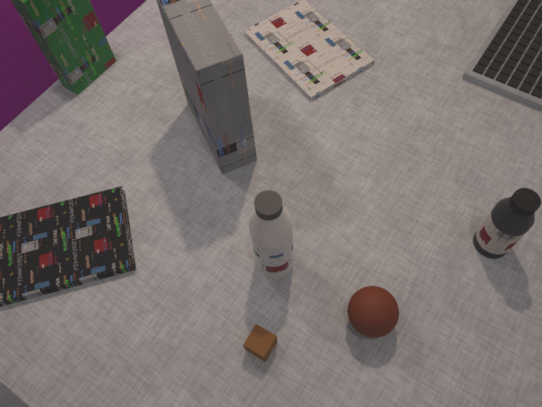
deeper of the bottle at pixel column 506, row 224 and the book at pixel column 58, row 247	the book
deeper of the cube at pixel column 260, row 342 and the spot at column 395, row 123	the spot at column 395, row 123
deeper of the spot at column 224, row 367 and the spot at column 385, row 175	the spot at column 385, row 175
deeper of the spot at column 292, row 71 and the spot at column 21, row 296	the spot at column 292, row 71
the spot at column 63, row 213 depth value	68.2 cm
the spot at column 103, row 193 depth from viewpoint	69.4 cm
